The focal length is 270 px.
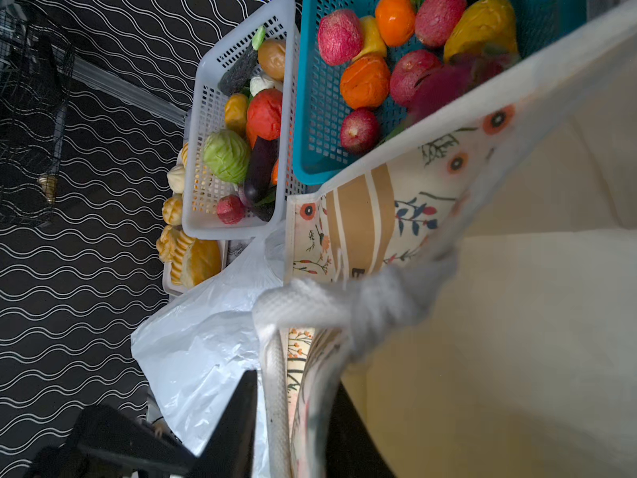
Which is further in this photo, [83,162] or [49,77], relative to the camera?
[83,162]

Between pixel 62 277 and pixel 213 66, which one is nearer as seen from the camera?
pixel 213 66

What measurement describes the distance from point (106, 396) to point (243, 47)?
2.666 feet

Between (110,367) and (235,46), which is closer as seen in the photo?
(235,46)

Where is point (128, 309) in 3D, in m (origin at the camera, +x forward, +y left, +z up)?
(0.660, 0.508, -0.175)

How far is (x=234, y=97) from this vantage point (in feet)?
1.661

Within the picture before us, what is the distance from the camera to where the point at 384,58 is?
38.1 cm

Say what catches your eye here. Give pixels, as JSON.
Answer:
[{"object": "handle strap", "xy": [275, 393]}]

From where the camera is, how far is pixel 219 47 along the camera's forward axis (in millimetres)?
480

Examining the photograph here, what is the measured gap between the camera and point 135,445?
0.448 feet

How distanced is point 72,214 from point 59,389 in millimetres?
372

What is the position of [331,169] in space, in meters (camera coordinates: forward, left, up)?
(0.368, -0.014, 0.090)

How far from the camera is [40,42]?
1.422 feet

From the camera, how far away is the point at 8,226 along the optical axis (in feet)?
1.565

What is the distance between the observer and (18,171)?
0.489 metres

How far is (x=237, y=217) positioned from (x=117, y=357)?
497 millimetres

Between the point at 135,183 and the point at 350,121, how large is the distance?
635 mm

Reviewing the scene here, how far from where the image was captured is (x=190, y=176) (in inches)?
19.89
